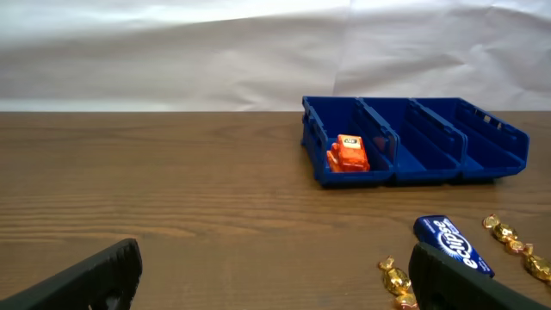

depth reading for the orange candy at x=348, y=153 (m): 0.397
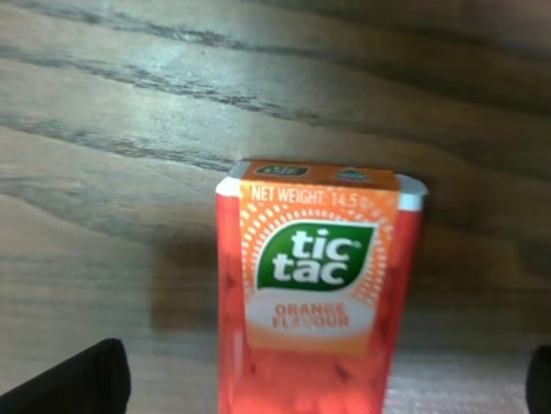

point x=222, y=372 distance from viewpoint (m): 0.096
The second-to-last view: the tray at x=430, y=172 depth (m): 0.388
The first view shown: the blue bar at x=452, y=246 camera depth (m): 0.285
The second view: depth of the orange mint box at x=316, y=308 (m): 0.085
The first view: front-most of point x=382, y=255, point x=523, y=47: point x=382, y=255
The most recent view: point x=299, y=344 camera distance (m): 0.088
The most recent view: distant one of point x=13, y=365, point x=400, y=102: point x=13, y=365
